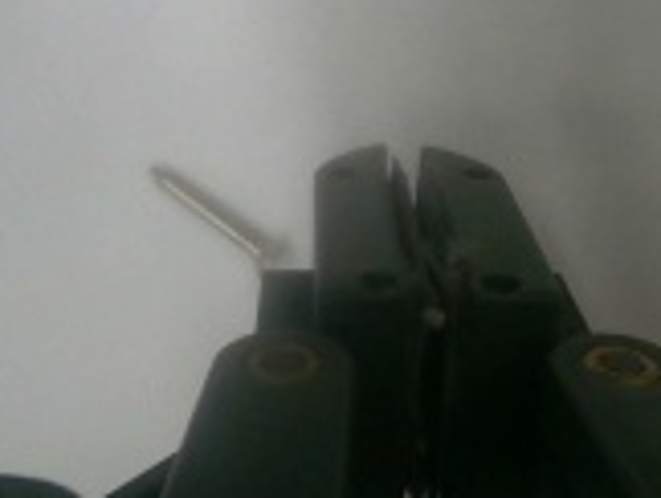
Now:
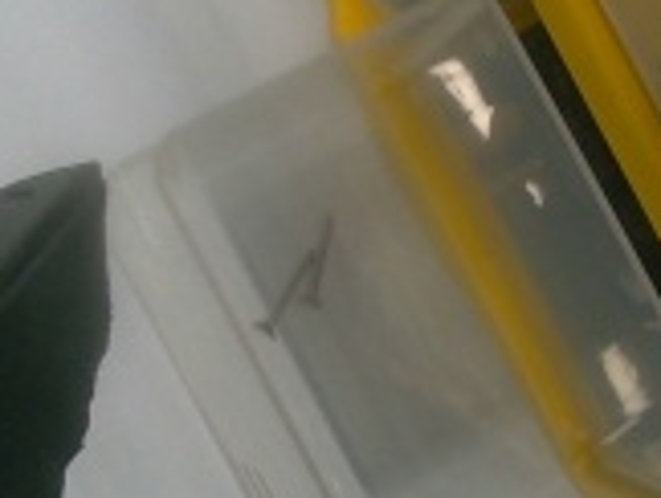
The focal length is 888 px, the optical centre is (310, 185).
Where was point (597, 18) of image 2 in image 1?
out of view
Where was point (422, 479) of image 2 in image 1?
out of view
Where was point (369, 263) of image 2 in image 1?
out of view
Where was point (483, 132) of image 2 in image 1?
out of view
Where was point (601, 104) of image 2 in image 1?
out of view
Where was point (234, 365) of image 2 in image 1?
out of view
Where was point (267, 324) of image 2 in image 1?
out of view
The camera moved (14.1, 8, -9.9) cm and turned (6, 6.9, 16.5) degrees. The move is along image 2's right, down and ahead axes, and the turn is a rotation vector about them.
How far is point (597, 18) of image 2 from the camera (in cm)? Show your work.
Same point in image 1: out of view, so can't triangulate
Depth by eye ≈ 14.3 cm
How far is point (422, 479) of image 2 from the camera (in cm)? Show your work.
Same point in image 1: out of view, so can't triangulate
Depth by eye ≈ 25.3 cm
